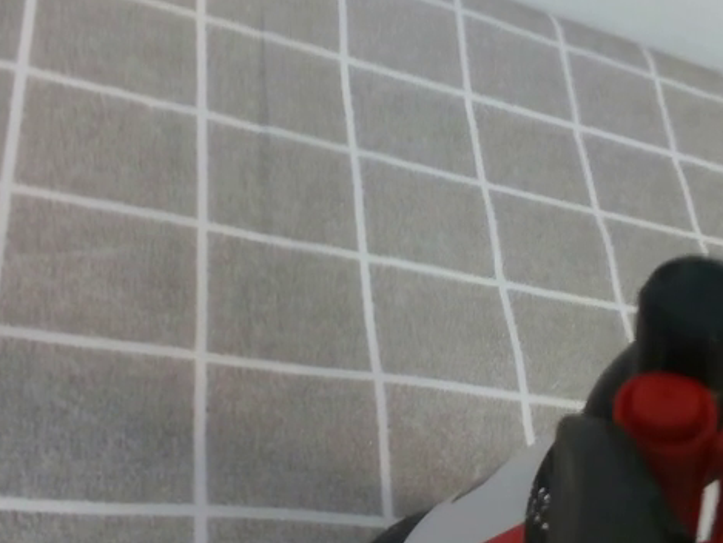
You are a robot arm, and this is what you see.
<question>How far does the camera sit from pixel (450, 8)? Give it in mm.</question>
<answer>354 mm</answer>
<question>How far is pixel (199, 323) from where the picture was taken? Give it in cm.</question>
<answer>23.7 cm</answer>
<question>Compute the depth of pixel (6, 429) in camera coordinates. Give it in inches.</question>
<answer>8.0 in</answer>
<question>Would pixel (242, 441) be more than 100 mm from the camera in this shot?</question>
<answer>yep</answer>
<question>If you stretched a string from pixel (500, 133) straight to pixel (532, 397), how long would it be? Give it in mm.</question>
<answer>103 mm</answer>
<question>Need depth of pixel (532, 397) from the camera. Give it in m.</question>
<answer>0.271 m</answer>
